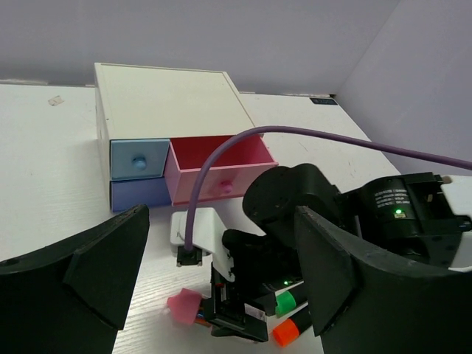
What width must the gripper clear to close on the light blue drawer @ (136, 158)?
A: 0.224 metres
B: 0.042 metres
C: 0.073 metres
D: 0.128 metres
C
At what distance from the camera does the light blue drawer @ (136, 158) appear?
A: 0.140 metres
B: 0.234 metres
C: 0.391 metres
C
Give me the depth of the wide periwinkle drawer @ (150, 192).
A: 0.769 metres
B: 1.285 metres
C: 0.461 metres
C
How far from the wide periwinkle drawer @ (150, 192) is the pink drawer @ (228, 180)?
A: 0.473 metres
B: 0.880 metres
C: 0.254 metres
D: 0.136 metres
D
